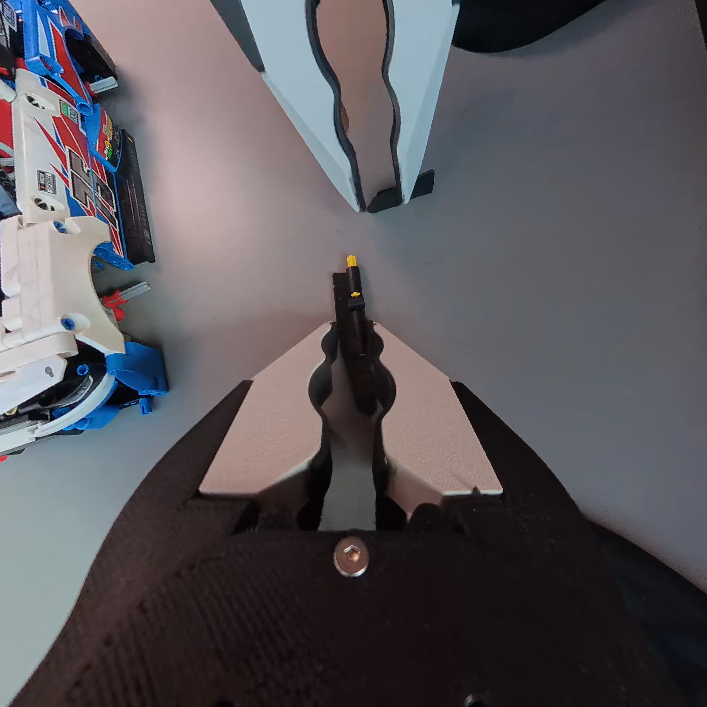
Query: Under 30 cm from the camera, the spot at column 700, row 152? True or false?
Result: True.
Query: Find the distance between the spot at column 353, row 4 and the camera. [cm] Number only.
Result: 20.8
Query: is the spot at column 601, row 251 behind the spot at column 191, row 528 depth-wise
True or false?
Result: True.
